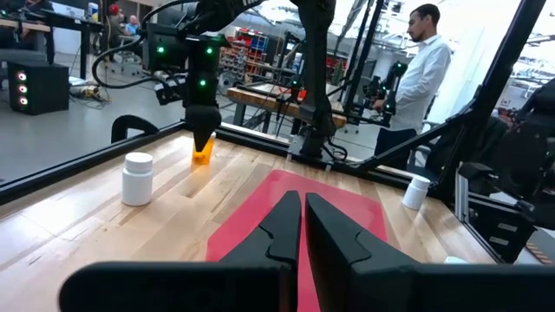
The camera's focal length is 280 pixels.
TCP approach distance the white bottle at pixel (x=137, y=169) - 26.5 cm
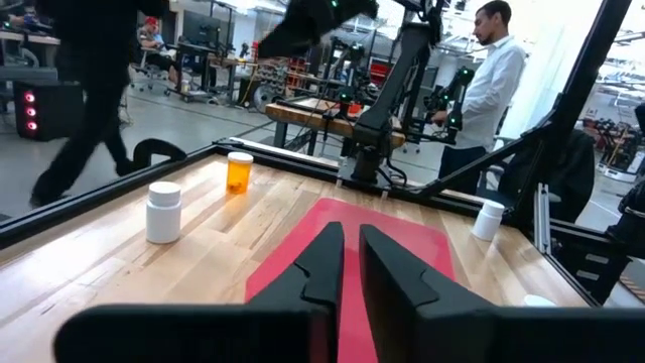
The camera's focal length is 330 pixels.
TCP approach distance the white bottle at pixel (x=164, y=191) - 26.9 cm
